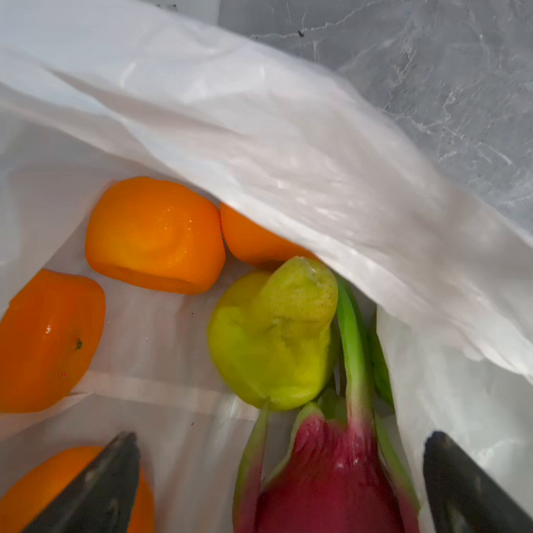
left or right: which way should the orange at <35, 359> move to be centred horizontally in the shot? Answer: Right
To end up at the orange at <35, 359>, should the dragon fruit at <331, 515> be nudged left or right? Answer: Left
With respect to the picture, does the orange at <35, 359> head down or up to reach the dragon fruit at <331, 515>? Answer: Down
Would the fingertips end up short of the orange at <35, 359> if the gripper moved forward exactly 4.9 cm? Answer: Yes
